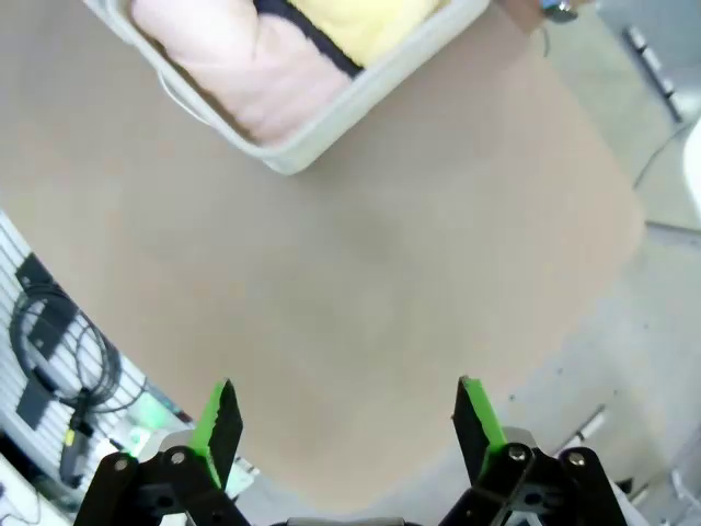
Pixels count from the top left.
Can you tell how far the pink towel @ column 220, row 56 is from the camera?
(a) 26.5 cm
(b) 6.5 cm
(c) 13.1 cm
a
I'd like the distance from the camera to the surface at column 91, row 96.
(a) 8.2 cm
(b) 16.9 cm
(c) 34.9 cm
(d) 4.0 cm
c
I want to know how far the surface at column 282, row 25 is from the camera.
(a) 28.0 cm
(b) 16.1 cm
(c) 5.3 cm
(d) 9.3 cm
a
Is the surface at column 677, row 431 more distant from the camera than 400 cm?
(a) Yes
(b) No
b
